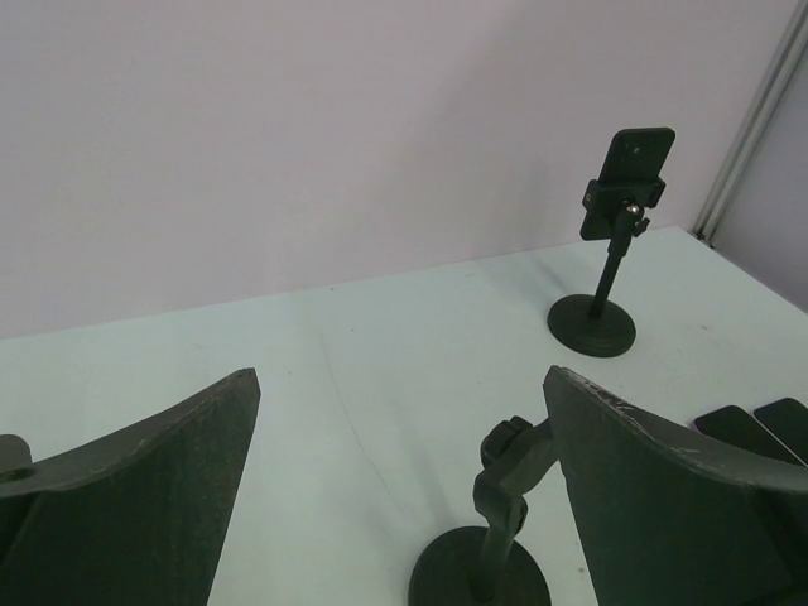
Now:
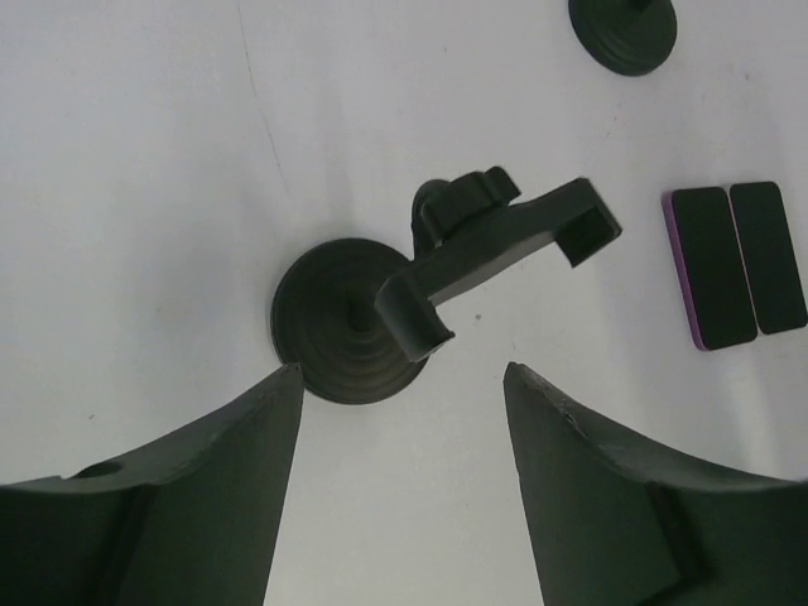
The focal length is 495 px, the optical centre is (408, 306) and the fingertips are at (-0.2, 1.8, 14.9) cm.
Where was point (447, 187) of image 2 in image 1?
[491, 434]
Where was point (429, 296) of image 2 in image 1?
[500, 482]
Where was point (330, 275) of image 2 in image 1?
[447, 560]
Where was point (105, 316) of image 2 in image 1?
out of view
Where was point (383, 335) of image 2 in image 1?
[504, 599]
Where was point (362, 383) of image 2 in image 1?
out of view
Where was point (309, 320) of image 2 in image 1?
[440, 599]
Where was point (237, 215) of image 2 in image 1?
[368, 535]
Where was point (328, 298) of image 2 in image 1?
[451, 579]
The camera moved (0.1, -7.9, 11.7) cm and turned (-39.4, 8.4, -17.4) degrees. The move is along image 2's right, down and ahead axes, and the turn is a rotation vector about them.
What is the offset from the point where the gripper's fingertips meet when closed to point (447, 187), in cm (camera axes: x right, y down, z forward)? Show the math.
In image 1: (491, 434)
Lens distortion: small
With the camera's turn undone = (491, 434) rotated by (39.4, -8.4, 17.4) degrees = (430, 91)
Shift in y = 91 − 187 = -96 px
Pixels from centre = 91 − 306 = -215 px
Depth = (focal length × move down − pixels from centre × move ahead) / shift = (495 × (-7.9) − (-215) × 11.7) / (-96) = (-3910.5 − (-2515.5)) / (-96) = -1395 / (-96) = 14.5 cm
Right of the camera = (x − centre x) × depth / focal length = (447 − 408) × 14.5 / 495 = 1.1 cm
Down from the camera = (y − centre y) × depth / focal length = (187 − 306) × 14.5 / 495 = -3.5 cm
From the fingertips = (right, down, depth) − fingertips = (1.1, -3.5, 14.5) − (-0.2, 1.8, 14.9) = (1.3, -5.3, -0.4) cm
Would the fingertips close on that exact spot? no
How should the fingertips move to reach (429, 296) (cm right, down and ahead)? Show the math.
In image 1: (500, 482)
Lens distortion: small
With the camera's turn undone = (500, 482) rotated by (39.4, -8.4, 17.4) degrees = (421, 141)
Shift in y = 141 − 296 = -155 px
Pixels from centre = 141 − 306 = -165 px
Depth = (focal length × move down − pixels from centre × move ahead) / shift = (495 × (-7.9) − (-165) × 11.7) / (-155) = (-3910.5 − (-1930.5)) / (-155) = -1980 / (-155) = 12.8 cm
Right of the camera = (x − centre x) × depth / focal length = (429 − 408) × 12.8 / 495 = 0.5 cm
Down from the camera = (y − centre y) × depth / focal length = (296 − 306) × 12.8 / 495 = -0.3 cm
From the fingertips = (right, down, depth) − fingertips = (0.5, -0.3, 12.8) − (-0.2, 1.8, 14.9) = (0.7, -2.1, -2.1) cm
Would the fingertips close on that exact spot? no
